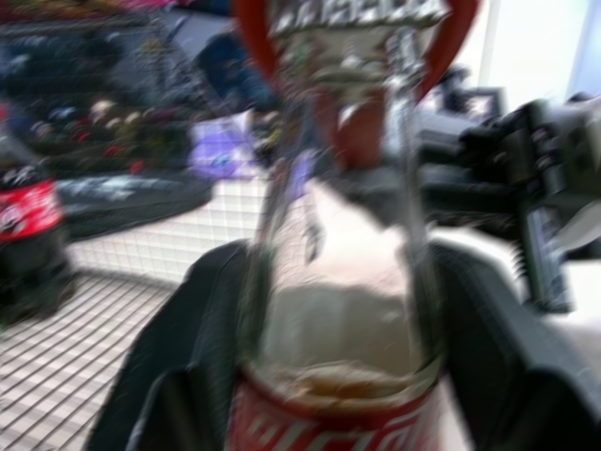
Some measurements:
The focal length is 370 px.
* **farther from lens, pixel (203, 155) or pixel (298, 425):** pixel (203, 155)
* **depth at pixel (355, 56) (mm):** 71
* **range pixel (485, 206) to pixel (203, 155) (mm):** 626
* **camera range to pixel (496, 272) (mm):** 77
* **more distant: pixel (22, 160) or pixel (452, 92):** pixel (22, 160)
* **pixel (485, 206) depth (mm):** 128
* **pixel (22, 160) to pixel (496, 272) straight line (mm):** 300
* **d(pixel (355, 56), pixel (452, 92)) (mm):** 93
